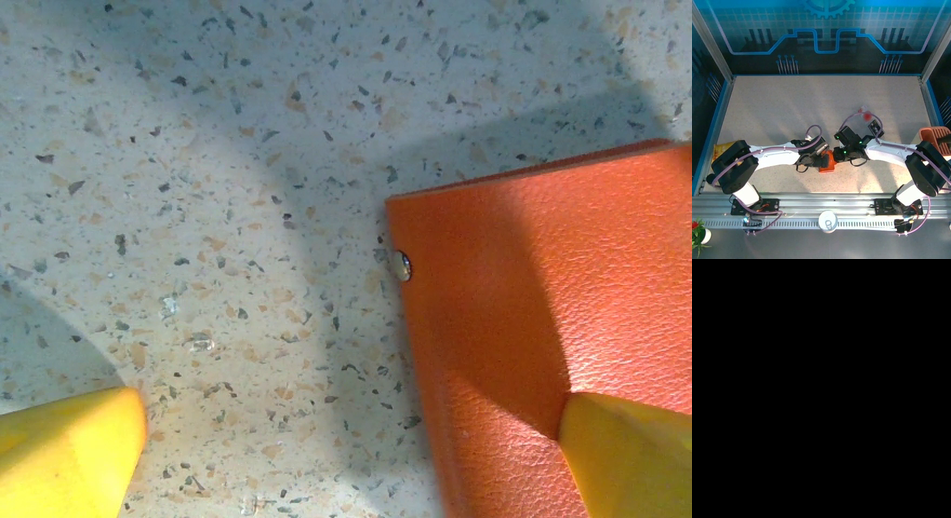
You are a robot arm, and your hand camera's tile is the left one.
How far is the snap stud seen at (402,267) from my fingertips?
About 3.5 centimeters

